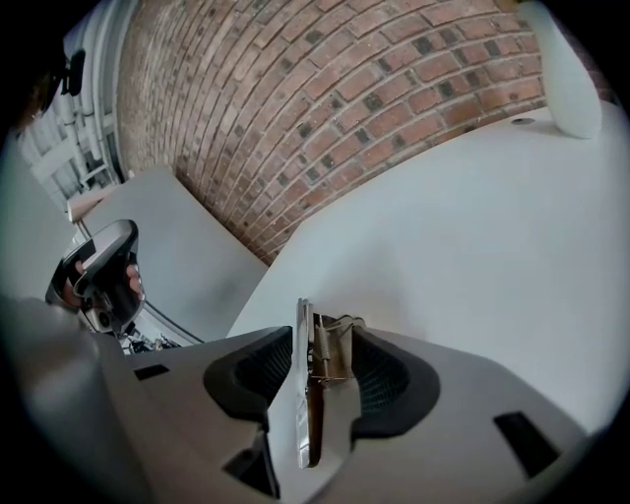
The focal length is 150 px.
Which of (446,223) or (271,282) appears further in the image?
(271,282)

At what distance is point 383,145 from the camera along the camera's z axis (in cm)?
33.4

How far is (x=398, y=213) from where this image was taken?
236 mm

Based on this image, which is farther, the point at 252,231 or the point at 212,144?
the point at 252,231

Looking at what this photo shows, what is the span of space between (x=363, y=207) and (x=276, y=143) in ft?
1.17

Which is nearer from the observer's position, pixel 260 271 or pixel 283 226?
pixel 283 226

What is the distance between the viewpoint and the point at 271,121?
0.36 meters

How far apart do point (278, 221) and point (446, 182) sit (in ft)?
2.06

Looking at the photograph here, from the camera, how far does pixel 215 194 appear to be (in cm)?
66.8

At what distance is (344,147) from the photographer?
371 millimetres

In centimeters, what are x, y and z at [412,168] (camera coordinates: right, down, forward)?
(22.7, -19.8, 29.1)

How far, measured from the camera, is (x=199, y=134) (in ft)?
1.43

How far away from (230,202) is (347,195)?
22.98 inches

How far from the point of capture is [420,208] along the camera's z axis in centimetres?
20.5

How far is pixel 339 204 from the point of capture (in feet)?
1.49

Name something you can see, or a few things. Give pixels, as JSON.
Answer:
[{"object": "clip", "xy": [304, 384]}]

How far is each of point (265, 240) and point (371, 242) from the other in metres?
0.69

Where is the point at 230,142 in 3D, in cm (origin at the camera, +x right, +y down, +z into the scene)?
(-32.7, -41.7, 44.3)
